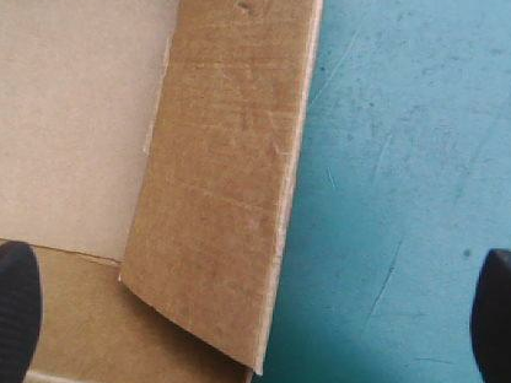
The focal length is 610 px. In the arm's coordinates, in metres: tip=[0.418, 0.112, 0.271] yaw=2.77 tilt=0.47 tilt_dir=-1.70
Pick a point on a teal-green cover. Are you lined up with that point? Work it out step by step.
Teal-green cover: pixel (474, 46)
Going straight down, the gripper lands at: (280, 250)
Offset right in the picture ≈ 0.088 m
Offset up in the picture ≈ 0.092 m
Picture right, in the arm's axes = (cos(yaw), sin(yaw)) = (cos(2.77), sin(2.77)) = (-0.932, 0.363)
Picture up, in the arm's axes = (-sin(yaw), cos(yaw)) = (-0.363, -0.932)
Move = offset right × picture right + offset up × picture up = 0.088 × (-0.932, 0.363) + 0.092 × (-0.363, -0.932) = (-0.115, -0.054) m
Target = tip + move = (0.418, 0.112) + (-0.115, -0.054) = (0.303, 0.058) m
Length of the move = √((-0.115)² + (-0.054)²) = 0.127 m
Lined up (within 0.02 m)? 0.127 ≥ 0.02, so no
